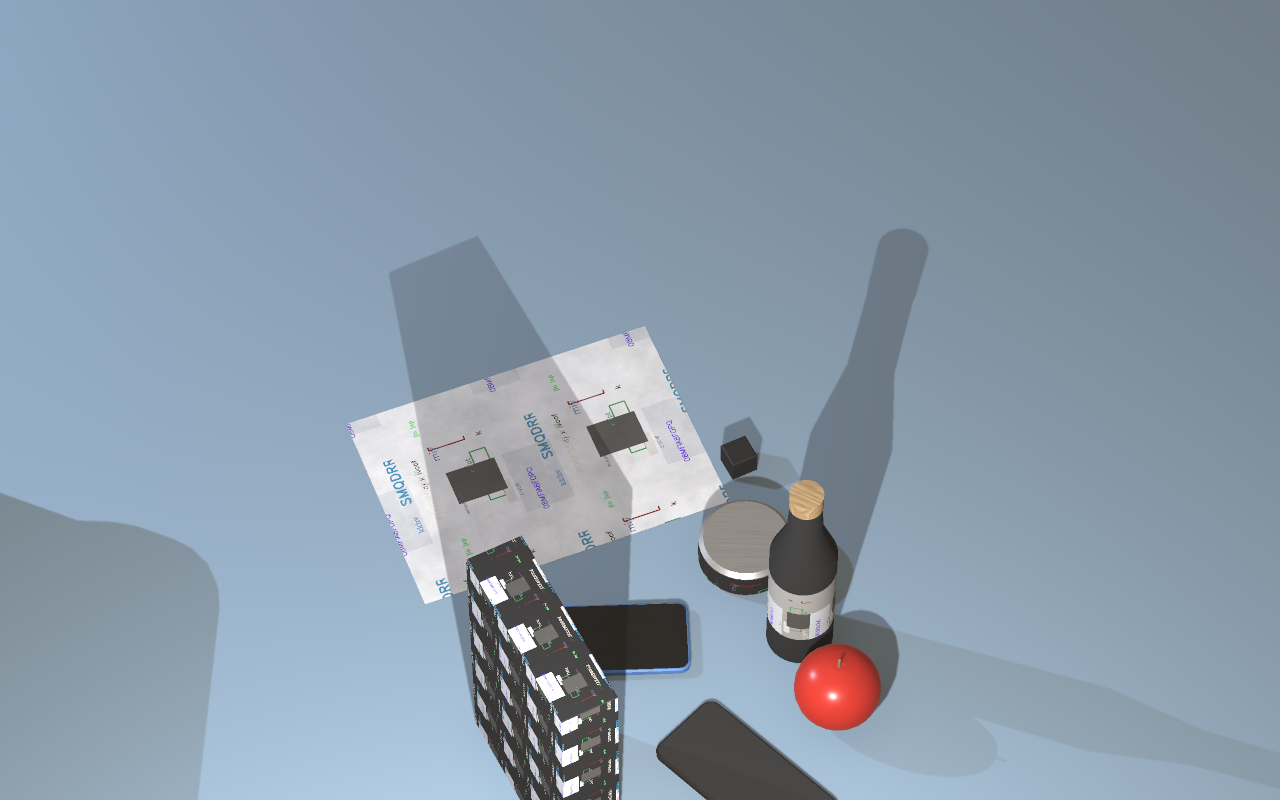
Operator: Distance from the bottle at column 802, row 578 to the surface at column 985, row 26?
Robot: 0.76 meters
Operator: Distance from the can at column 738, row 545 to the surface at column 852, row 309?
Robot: 0.31 meters
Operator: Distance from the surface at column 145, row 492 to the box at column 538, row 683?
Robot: 0.58 meters
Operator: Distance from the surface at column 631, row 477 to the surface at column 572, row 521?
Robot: 0.07 meters
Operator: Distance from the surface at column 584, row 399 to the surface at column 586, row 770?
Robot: 0.52 meters
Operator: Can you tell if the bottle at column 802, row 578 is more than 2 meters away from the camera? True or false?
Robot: True
